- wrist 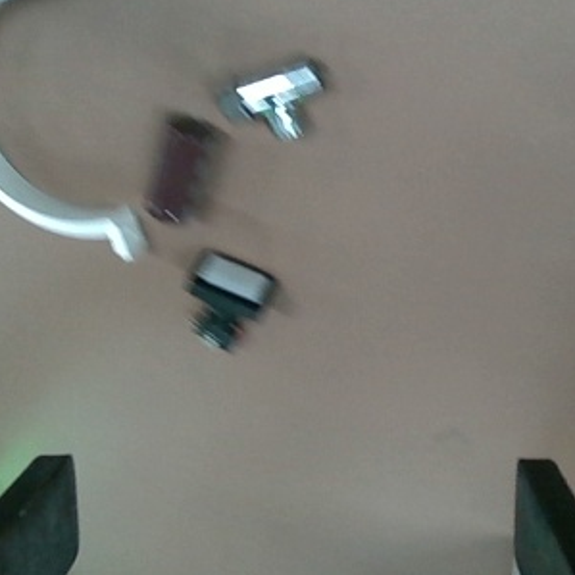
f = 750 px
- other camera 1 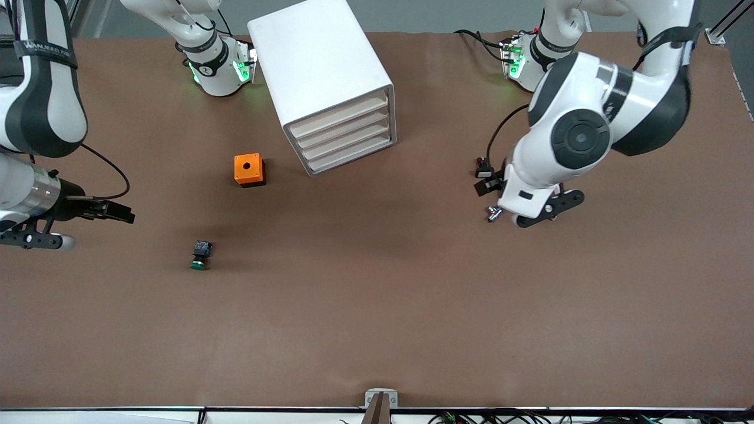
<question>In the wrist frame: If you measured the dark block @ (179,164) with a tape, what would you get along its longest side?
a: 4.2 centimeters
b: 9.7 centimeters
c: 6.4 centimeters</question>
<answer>c</answer>
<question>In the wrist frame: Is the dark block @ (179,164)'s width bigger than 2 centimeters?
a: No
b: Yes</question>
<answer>b</answer>
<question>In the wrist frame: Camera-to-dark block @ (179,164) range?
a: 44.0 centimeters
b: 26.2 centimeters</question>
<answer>a</answer>
